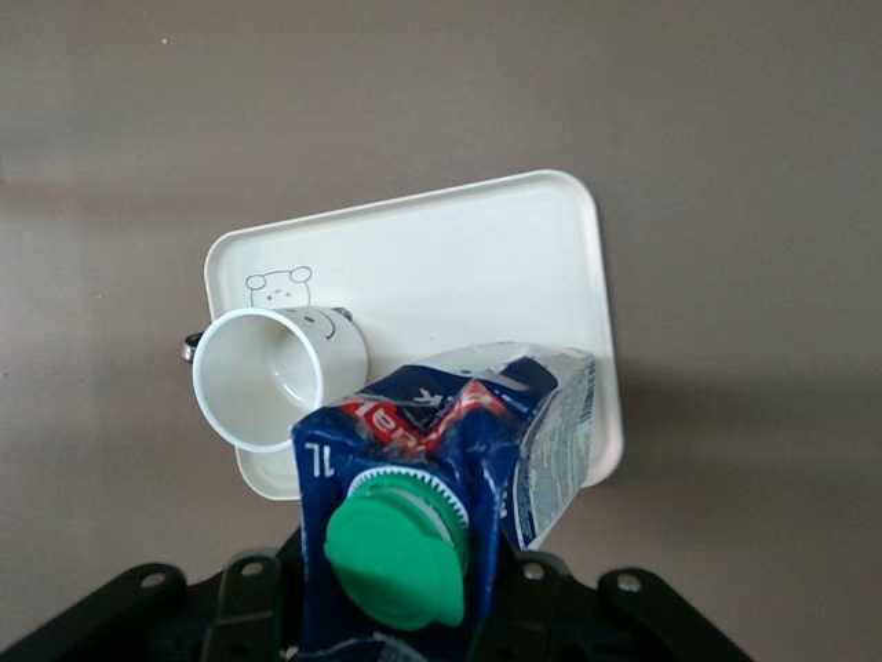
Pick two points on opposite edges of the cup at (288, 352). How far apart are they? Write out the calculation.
True size ≈ 11.9 cm
Opposite edges: (208, 419), (340, 310)
Size in pixels = √((340 − 208)² + (419 − 310)²) = 171 px
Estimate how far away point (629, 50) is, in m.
0.35
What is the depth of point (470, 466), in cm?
12.2
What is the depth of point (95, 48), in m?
0.46
